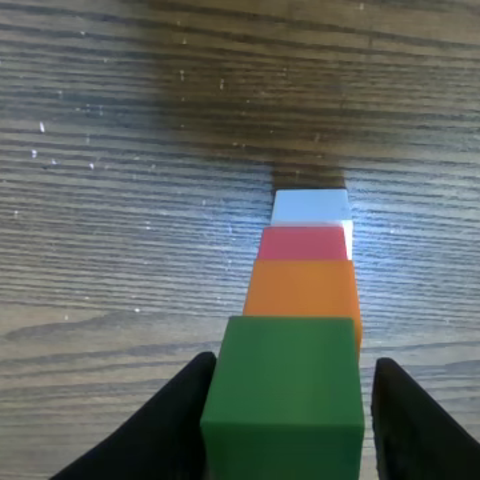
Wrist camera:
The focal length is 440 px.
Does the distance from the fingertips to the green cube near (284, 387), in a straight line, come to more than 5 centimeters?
No
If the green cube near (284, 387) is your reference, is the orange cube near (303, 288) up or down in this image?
Up
